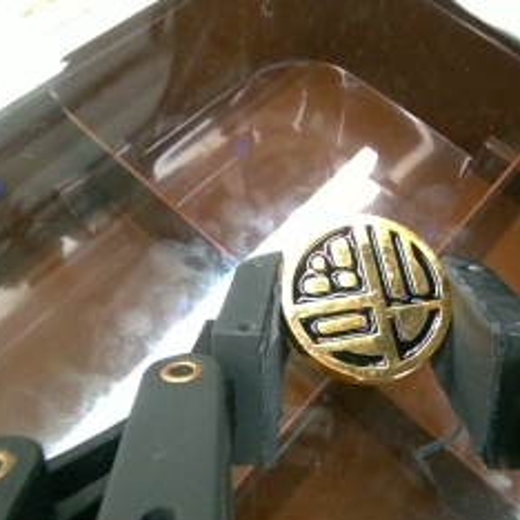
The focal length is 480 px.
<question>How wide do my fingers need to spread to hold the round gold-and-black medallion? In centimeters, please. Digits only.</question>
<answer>3.1</answer>
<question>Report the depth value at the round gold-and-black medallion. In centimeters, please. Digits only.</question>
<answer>8.5</answer>
